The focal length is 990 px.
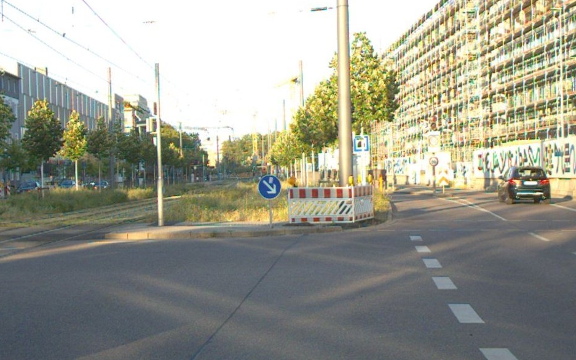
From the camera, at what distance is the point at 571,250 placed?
1923 cm

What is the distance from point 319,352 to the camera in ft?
28.2

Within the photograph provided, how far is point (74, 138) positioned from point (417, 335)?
2180 inches

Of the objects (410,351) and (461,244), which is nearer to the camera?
(410,351)

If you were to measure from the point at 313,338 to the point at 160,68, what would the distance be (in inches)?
808

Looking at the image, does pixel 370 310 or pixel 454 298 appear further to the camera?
pixel 454 298

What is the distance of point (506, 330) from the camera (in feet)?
31.6

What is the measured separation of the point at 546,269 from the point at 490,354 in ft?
24.9

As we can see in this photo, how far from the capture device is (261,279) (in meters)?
14.5

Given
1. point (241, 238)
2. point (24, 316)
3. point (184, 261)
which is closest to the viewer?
point (24, 316)

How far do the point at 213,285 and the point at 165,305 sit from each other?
2.04 metres

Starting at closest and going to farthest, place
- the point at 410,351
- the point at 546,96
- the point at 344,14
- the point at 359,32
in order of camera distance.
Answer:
the point at 410,351 → the point at 344,14 → the point at 359,32 → the point at 546,96

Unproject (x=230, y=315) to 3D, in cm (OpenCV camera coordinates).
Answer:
(-63, 141, 1084)

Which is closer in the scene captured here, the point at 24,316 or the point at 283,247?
the point at 24,316

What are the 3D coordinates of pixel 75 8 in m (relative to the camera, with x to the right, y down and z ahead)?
(-6.30, -4.82, 29.13)

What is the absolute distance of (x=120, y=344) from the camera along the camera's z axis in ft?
29.3

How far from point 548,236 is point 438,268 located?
7859 mm

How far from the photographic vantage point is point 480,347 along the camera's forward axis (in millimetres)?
8675

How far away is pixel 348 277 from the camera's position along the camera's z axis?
14.6 meters

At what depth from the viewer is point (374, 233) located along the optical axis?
24421 mm

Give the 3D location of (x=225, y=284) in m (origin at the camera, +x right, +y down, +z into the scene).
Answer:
(-0.88, 1.39, 13.85)

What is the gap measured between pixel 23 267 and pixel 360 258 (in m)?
5.88

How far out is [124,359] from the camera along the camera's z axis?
8223mm
